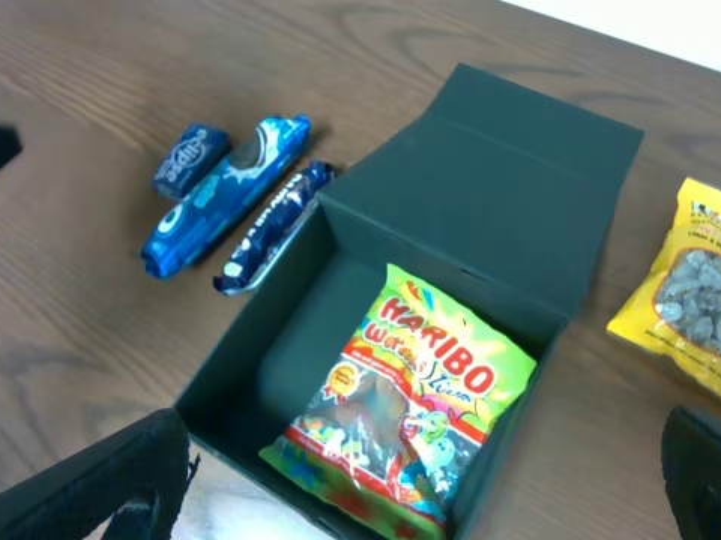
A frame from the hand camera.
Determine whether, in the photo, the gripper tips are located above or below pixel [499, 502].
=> Above
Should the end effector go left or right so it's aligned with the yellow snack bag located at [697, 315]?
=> Right
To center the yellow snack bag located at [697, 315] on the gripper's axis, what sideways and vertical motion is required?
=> 8.3 inches right, then 4.5 inches down
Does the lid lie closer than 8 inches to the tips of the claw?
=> Nope
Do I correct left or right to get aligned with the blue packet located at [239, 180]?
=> Left
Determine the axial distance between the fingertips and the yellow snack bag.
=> Approx. 9.8 inches
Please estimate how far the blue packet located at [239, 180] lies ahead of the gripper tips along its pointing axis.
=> Approx. 13.5 inches
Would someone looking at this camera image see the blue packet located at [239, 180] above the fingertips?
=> Yep
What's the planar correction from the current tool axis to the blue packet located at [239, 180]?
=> 6.2 inches left, then 1.4 inches down
